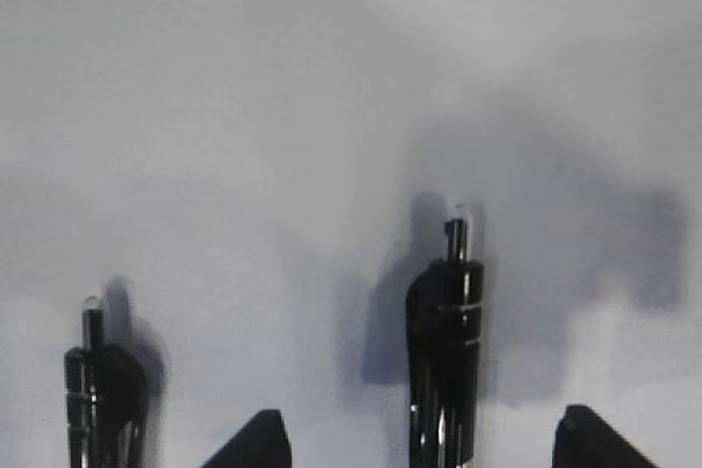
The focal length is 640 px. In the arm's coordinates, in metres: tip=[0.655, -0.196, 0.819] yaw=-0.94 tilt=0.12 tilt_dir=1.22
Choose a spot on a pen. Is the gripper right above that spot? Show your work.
Pen: at (444, 296)
Where the gripper would land: (420, 388)
Error right in the picture ≈ 0.005 m
Error up in the picture ≈ 0.020 m
Picture right, in the arm's axes = (cos(yaw), sin(yaw)) = (cos(-0.94), sin(-0.94)) = (0.590, -0.808)
Picture up, in the arm's axes = (-sin(yaw), cos(yaw)) = (0.808, 0.590)
Move = error right × picture right + error up × picture up = 0.005 × (0.590, -0.808) + 0.020 × (0.808, 0.590) = (0.019, 0.008) m
Goal = tip + move = (0.655, -0.196) + (0.019, 0.008) = (0.674, -0.188) m
Length of the move = √(0.019² + 0.008²) = 0.021 m
Lined up (within 0.02 m)? 0.021 ≥ 0.02, so no
